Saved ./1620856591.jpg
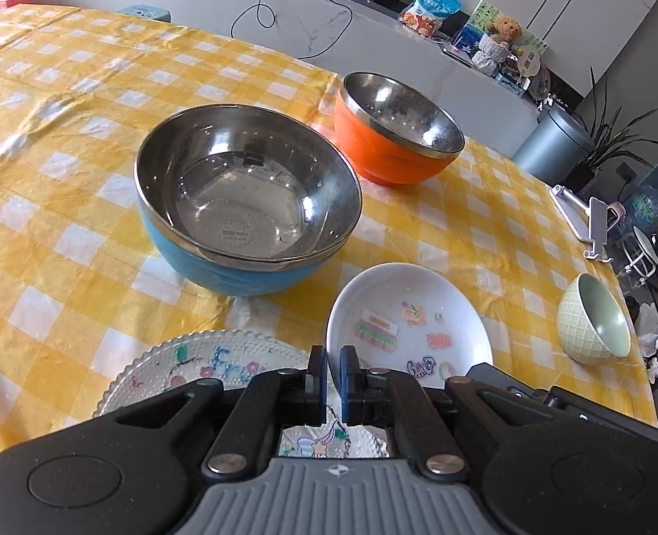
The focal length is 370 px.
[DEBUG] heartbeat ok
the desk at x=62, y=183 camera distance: 21.8 centimetres.
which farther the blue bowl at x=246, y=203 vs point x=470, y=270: Point x=470, y=270.
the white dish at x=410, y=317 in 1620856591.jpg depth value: 19.5 centimetres.
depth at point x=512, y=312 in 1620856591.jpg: 31.7 centimetres.
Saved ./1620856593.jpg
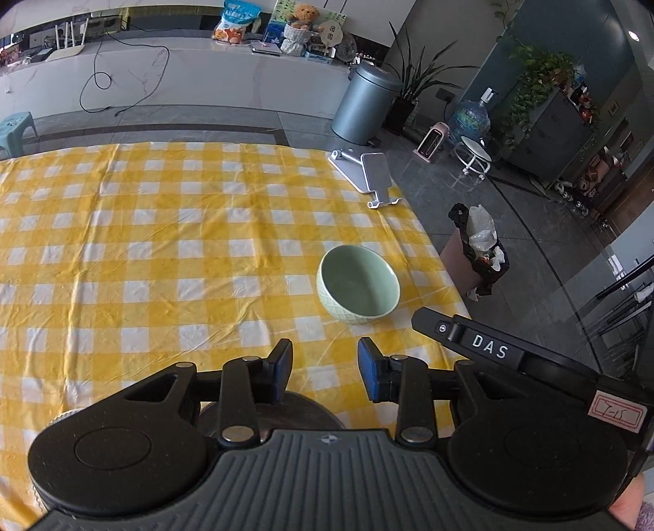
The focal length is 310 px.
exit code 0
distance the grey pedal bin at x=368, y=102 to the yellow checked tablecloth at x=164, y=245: 131.7 centimetres.
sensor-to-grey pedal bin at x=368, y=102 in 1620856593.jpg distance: 130.6 centimetres.
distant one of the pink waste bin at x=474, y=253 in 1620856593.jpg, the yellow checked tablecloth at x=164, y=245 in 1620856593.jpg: The pink waste bin.
